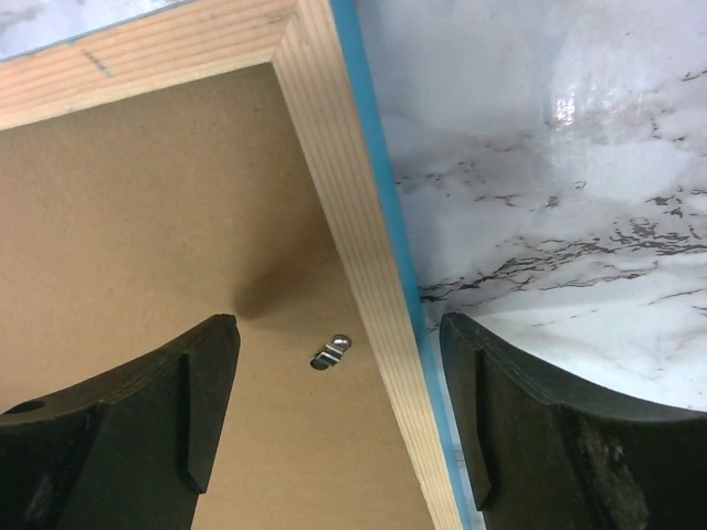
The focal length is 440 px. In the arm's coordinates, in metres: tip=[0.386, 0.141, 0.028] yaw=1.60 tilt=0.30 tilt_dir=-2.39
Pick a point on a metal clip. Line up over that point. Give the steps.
Metal clip: at (335, 348)
Where the gripper would land: (342, 314)
Offset right in the picture ≈ -0.002 m
Offset up in the picture ≈ -0.017 m
Picture right, in the arm's axes = (cos(yaw), sin(yaw)) = (cos(1.60), sin(1.60)) = (-0.029, 1.000)
Picture up, in the arm's axes = (-sin(yaw), cos(yaw)) = (-1.000, -0.029)
Move = offset right * picture right + offset up * picture up = -0.002 * (-0.029, 1.000) + (-0.017) * (-1.000, -0.029) = (0.017, -0.002) m
Goal = tip + move = (0.386, 0.141) + (0.017, -0.002) = (0.403, 0.139) m
Distance to move = sqrt(0.017^2 + (-0.002)^2) = 0.017 m
Lined up already (within 0.02 m)? 0.017 < 0.02, so yes
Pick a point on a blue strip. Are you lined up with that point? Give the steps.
Blue strip: at (343, 21)
Where the gripper would land: (342, 314)
Offset right in the picture ≈ 0.004 m
Offset up in the picture ≈ 0.092 m
Picture right, in the arm's axes = (cos(yaw), sin(yaw)) = (cos(1.60), sin(1.60)) = (-0.029, 1.000)
Picture up, in the arm's axes = (-sin(yaw), cos(yaw)) = (-1.000, -0.029)
Move = offset right * picture right + offset up * picture up = 0.004 * (-0.029, 1.000) + 0.092 * (-1.000, -0.029) = (-0.092, 0.001) m
Goal = tip + move = (0.386, 0.141) + (-0.092, 0.001) = (0.294, 0.142) m
Distance to move = sqrt((-0.092)^2 + 0.001^2) = 0.092 m
Lined up (within 0.02 m)? 0.092 >= 0.02, so no
